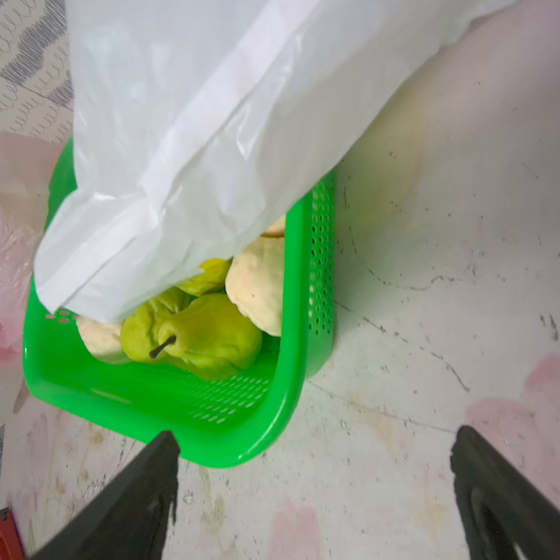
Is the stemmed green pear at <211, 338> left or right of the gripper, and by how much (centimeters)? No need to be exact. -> left 7 cm
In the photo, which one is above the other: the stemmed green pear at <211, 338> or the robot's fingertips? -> the stemmed green pear at <211, 338>
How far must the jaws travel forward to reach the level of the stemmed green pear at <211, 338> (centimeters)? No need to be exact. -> 13 cm
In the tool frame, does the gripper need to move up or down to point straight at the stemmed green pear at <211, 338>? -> down
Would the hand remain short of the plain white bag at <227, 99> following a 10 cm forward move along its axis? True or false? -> false
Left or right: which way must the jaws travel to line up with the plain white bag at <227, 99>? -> left
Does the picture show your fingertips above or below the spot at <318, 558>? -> above
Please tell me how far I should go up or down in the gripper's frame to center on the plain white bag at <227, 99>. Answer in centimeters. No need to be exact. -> up 8 cm
